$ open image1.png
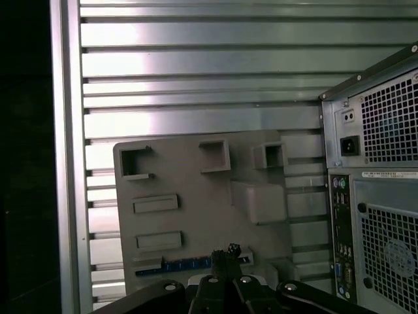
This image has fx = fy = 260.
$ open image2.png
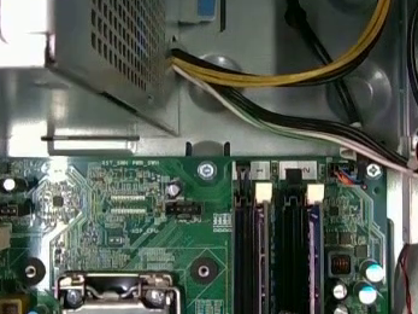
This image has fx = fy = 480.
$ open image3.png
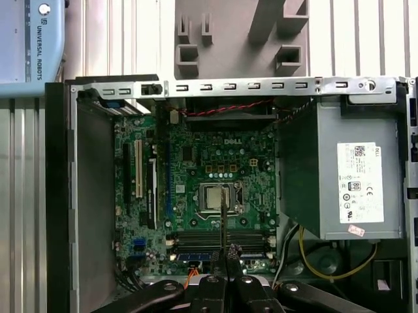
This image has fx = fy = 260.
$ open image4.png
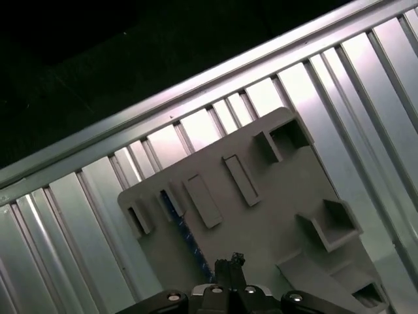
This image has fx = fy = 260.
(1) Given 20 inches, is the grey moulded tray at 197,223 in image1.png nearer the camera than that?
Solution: yes
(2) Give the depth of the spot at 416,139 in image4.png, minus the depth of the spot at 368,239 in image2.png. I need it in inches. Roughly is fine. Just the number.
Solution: 3
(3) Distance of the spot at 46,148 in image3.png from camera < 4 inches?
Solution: no
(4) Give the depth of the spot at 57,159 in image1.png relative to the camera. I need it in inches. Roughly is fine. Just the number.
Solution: 13
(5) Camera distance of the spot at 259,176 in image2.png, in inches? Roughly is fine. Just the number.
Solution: 8
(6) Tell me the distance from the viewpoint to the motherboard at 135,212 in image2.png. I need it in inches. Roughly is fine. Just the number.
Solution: 8
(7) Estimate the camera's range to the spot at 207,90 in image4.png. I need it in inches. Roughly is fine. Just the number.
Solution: 11
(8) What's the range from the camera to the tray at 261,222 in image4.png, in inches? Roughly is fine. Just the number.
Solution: 11
